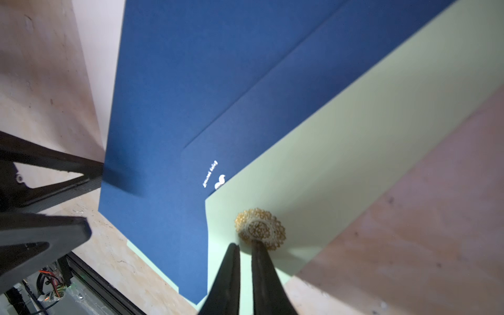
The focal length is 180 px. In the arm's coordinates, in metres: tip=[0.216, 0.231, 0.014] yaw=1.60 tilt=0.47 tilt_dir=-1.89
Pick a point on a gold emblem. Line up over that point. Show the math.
Gold emblem: pixel (260, 229)
Spot straight below the gripper: (247, 251)
Gap right in the picture ≈ 0.005 m
Gap up in the picture ≈ 0.014 m
Picture right, in the arm's axes = (cos(yaw), sin(yaw)) = (cos(1.60), sin(1.60)) = (-0.029, 1.000)
Picture up, in the arm's axes = (-sin(yaw), cos(yaw)) = (-1.000, -0.029)
Move = gap right × picture right + gap up × picture up = 0.005 × (-0.029, 1.000) + 0.014 × (-1.000, -0.029) = (-0.014, 0.005) m
Goal = tip + move = (0.216, 0.231) + (-0.014, 0.005) = (0.202, 0.236) m
Distance to move = √((-0.014)² + 0.005²) = 0.015 m
Lined up already (within 0.02 m)? 0.015 < 0.02, so yes
